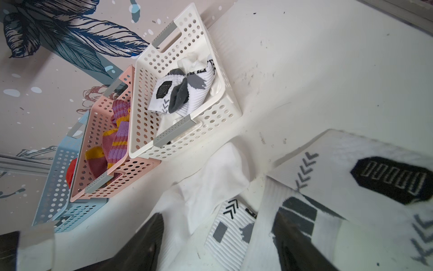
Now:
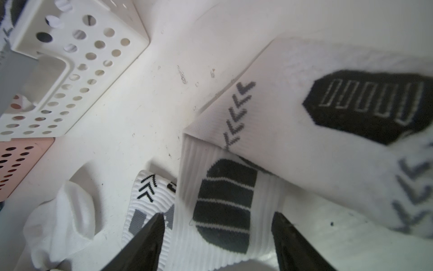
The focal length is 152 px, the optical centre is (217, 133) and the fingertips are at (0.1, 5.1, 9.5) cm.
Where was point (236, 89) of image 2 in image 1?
[305, 155]
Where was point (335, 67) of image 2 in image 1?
[372, 154]
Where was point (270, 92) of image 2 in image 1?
[328, 161]
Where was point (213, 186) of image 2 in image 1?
[286, 213]
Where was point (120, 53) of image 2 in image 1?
[225, 120]
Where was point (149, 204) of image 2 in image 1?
[230, 220]
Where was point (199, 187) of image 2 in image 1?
[276, 212]
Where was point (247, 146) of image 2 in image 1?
[312, 190]
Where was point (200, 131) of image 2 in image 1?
[279, 176]
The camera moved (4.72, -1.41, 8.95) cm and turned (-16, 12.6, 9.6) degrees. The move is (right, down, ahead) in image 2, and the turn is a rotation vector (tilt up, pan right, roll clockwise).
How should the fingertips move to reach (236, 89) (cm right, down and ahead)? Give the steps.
In image 1: (305, 155)
Lens distortion: small
Corrected for the turn = (305, 155) rotated by (16, -12.6, -9.6) degrees = (264, 101)
Parallax in x = 264 − 236 = 28 px
Pixels from centre = 264 − 217 = 47 px
Depth = (focal length × move right − pixels from centre × move ahead) ÷ parallax = (152 × 4.72 − 47 × 8.95) ÷ 28 = (717.44 − 420.65) ÷ 28 = 296.79 ÷ 28 = 10.6 cm
Right of the camera ≈ 1.4 cm
Down from the camera ≈ -2.9 cm
Offset = (right, down, depth) − fingertips = (1.4, -2.9, 10.6) − (0.1, 5.1, 9.5) = (1.3, -8.0, 1.1) cm
Between the fingers? no
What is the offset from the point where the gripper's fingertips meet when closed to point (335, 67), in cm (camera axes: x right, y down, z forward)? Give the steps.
In image 1: (372, 154)
Lens distortion: small, but non-square pixels can throw off triangulation
Depth by eye ≈ 9.1 cm
Right of the camera ≈ 7.1 cm
Down from the camera ≈ -3.7 cm
Offset = (right, down, depth) − fingertips = (7.1, -3.7, 9.1) − (0.1, 5.1, 9.5) = (7.0, -8.8, -0.4) cm
Between the fingers? no
